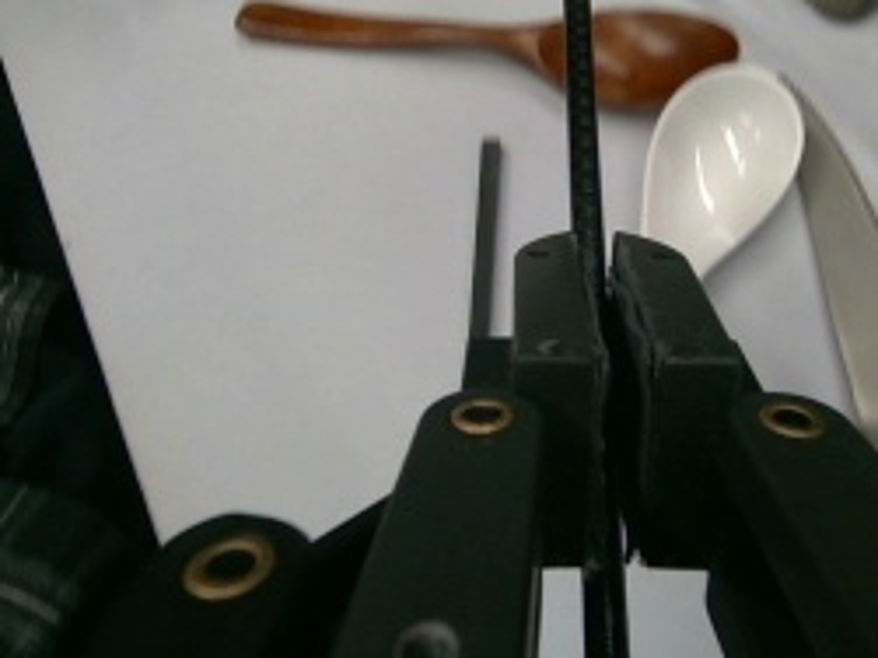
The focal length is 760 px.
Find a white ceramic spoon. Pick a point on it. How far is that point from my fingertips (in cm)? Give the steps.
Where the fingertips would meet: pixel (576, 283), depth: about 11.2 cm
White ceramic spoon: pixel (725, 138), depth: about 22.0 cm
Ahead = object depth - fingertip depth = 22.0 - 11.2 = 10.8 cm
Right of the fingertips: about 5.2 cm
Down from the fingertips: about -3.6 cm
Total distance = sqrt(ahead^2 + right^2 + down^2) = sqrt(10.8^2 + 5.2^2 + (-3.6)^2) = 12.5 cm
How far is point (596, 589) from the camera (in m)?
0.084
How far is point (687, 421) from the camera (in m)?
0.074
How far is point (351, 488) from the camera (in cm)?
20.0
